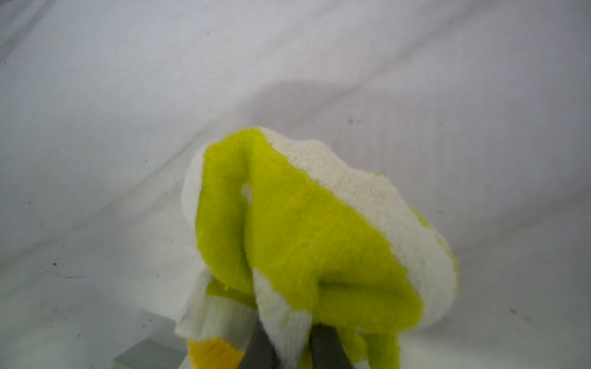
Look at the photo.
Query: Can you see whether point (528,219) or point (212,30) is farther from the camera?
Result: point (212,30)
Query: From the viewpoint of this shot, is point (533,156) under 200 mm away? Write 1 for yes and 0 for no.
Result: 1
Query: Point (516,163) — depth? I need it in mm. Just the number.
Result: 89
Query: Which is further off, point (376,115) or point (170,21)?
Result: point (170,21)
